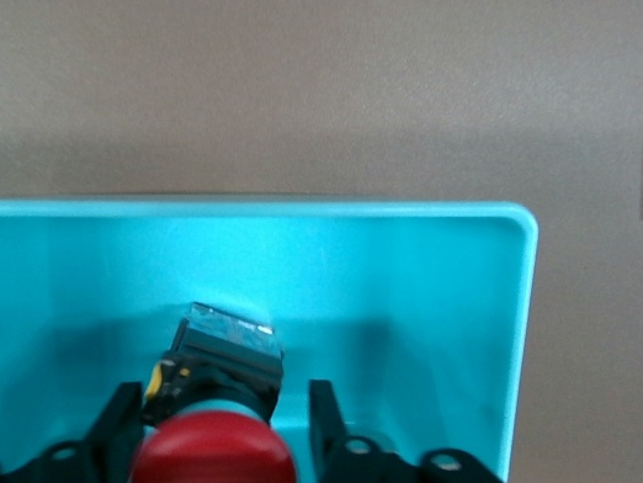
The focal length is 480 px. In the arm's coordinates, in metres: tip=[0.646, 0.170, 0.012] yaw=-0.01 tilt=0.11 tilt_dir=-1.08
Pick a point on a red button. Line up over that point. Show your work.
Red button: at (213, 466)
Spot straight below the gripper: (226, 377)
Gap right in the picture ≈ -0.002 m
Gap up in the picture ≈ 0.022 m (as if seen from straight overhead; perspective puts the point's pixel below the landing spot)
Picture right, in the arm's axes = (cos(yaw), sin(yaw)) = (cos(-0.01), sin(-0.01)) = (1.000, -0.010)
Picture up, in the arm's axes = (-sin(yaw), cos(yaw)) = (0.010, 1.000)
Move = gap right * picture right + gap up * picture up = -0.002 * (1.000, -0.010) + 0.022 * (0.010, 1.000) = (-0.002, 0.022) m
Goal = tip + move = (0.646, 0.170) + (-0.002, 0.022) = (0.644, 0.192) m
Distance to move = sqrt((-0.002)^2 + 0.022^2) = 0.022 m
Already lined up (within 0.02 m)? 0.022 >= 0.02, so no
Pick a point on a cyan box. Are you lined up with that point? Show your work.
Cyan box: at (6, 281)
Spot straight below the gripper: (226, 377)
Gap right in the picture ≈ -0.064 m
Gap up in the picture ≈ 0.050 m
Picture right, in the arm's axes = (cos(yaw), sin(yaw)) = (cos(-0.01), sin(-0.01)) = (1.000, -0.010)
Picture up, in the arm's axes = (-sin(yaw), cos(yaw)) = (0.010, 1.000)
Move = gap right * picture right + gap up * picture up = -0.064 * (1.000, -0.010) + 0.050 * (0.010, 1.000) = (-0.064, 0.051) m
Goal = tip + move = (0.646, 0.170) + (-0.064, 0.051) = (0.582, 0.221) m
Distance to move = sqrt((-0.064)^2 + 0.051^2) = 0.082 m
Lined up (within 0.02 m)? 0.082 >= 0.02, so no
